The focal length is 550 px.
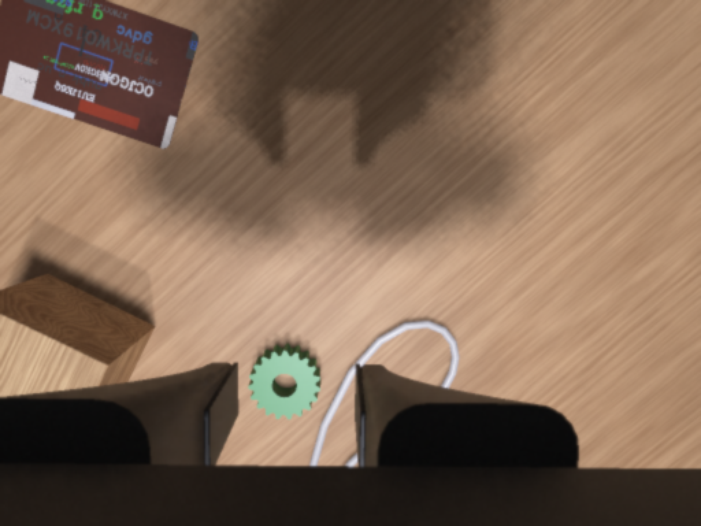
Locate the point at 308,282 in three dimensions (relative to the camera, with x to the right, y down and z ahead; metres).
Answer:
(-0.020, 0.010, 0.265)

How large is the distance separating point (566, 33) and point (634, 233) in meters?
0.100

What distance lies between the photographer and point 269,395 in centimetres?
26.1

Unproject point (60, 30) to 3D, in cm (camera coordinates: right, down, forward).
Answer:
(-12.9, -10.3, 24.4)

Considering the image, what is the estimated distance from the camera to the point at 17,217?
257 millimetres

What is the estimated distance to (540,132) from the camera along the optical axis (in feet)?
0.843

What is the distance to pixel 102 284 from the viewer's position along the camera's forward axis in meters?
0.263

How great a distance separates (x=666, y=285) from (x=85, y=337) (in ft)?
0.878

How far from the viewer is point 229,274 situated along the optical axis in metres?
0.264

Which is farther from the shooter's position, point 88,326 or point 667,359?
point 667,359

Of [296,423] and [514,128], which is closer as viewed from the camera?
[514,128]

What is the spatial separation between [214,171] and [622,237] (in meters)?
0.198

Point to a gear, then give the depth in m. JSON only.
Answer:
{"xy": [278, 393], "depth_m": 0.264}

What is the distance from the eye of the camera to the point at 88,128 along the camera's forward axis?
252mm

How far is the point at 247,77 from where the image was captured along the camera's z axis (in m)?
0.250

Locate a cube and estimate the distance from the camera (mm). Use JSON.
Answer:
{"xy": [65, 339], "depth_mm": 214}

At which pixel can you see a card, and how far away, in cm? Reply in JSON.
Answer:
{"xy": [96, 65], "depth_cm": 24.6}

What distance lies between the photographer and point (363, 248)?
26.3cm

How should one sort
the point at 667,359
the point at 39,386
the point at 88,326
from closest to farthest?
the point at 39,386, the point at 88,326, the point at 667,359

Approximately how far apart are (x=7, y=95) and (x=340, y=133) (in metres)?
0.151
